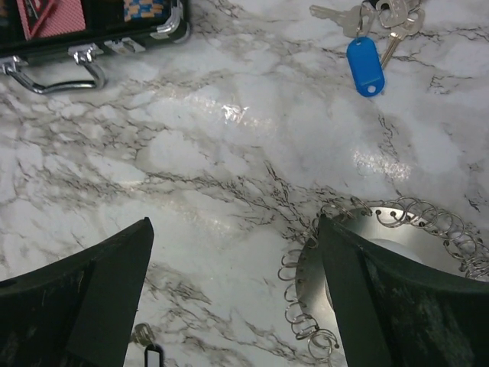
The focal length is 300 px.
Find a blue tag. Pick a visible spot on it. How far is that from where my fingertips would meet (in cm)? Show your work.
Where the fingertips would meet: at (234, 224), depth ≈ 14.9 cm
Blue tag: at (362, 55), depth ≈ 24.3 cm
Forward = object depth - fingertip depth = 24.3 - 14.9 = 9.4 cm
Right of the fingertips ≈ 10.1 cm
Down from the fingertips ≈ -12.5 cm
Distance = √(forward² + right² + down²) = √(9.4² + 10.1² + (-12.5)²) = 18.6 cm
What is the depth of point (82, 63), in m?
0.285
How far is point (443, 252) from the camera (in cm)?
23.9
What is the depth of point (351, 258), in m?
0.103
